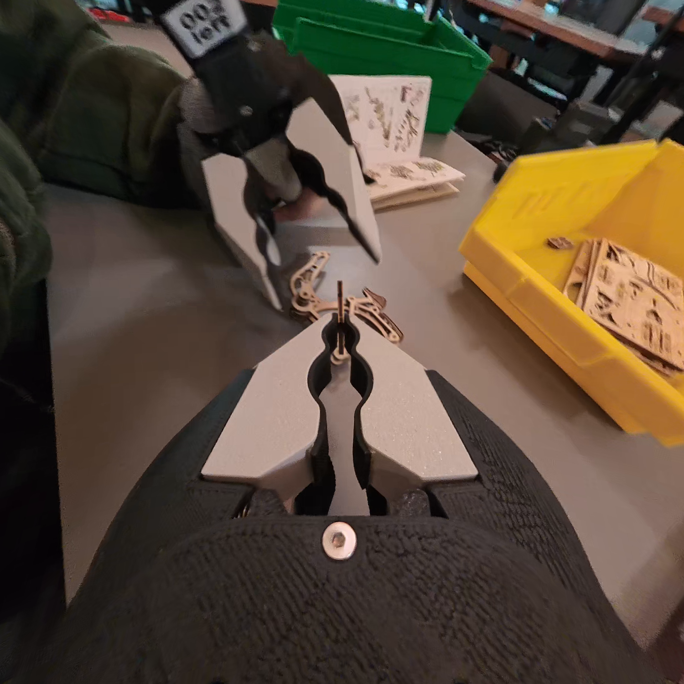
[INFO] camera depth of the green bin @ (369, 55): 380 millimeters.
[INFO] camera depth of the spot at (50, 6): 210 millimeters.
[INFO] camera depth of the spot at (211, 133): 170 millimeters.
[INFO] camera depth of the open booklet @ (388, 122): 367 millimeters.
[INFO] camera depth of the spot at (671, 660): 135 millimeters.
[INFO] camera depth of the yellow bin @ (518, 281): 226 millimeters.
